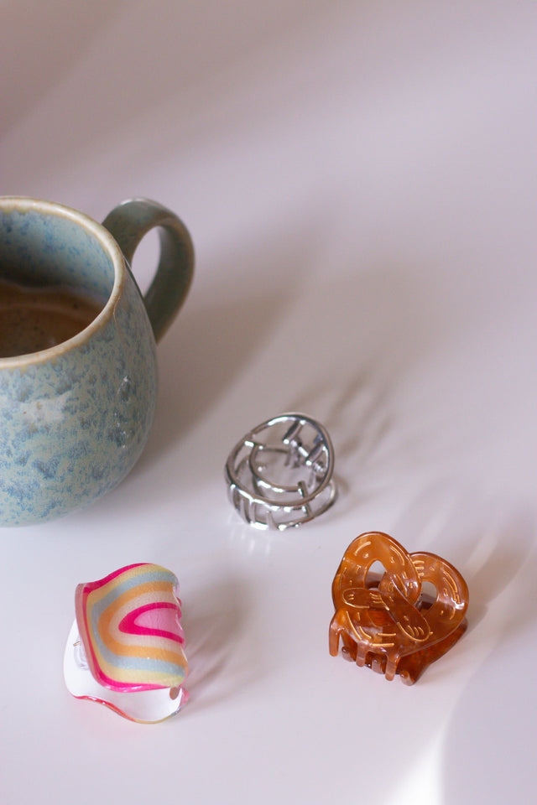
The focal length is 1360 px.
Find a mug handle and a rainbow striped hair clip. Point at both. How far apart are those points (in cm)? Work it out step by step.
Mug handle: pixel (169, 257), depth ≈ 53.1 cm
Rainbow striped hair clip: pixel (129, 644), depth ≈ 44.7 cm
Offset across the image ≈ 13.6 cm
Depth offset = 53.1 − 44.7 = 8.4 cm
Straight-line distance = √(offset across the image² + depth offset²) = √(13.6² + 8.4²) = 16.0 cm
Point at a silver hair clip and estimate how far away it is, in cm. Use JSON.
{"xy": [282, 472], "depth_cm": 52.4}
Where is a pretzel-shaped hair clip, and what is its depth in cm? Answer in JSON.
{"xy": [396, 607], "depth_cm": 46.0}
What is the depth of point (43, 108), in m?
0.65
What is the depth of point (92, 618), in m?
0.45
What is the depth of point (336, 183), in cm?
64.1
